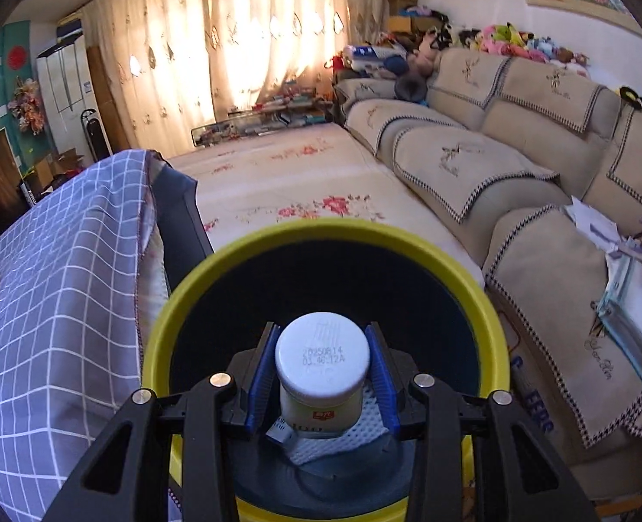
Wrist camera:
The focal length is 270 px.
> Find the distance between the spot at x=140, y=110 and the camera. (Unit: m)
Approximately 1.85 m
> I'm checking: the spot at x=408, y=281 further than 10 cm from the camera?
Yes
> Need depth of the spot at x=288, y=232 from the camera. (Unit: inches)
Approximately 9 in
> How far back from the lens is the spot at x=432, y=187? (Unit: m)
Approximately 0.92 m
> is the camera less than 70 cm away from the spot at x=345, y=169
No
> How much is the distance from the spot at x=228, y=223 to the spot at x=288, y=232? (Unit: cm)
Approximately 94 cm
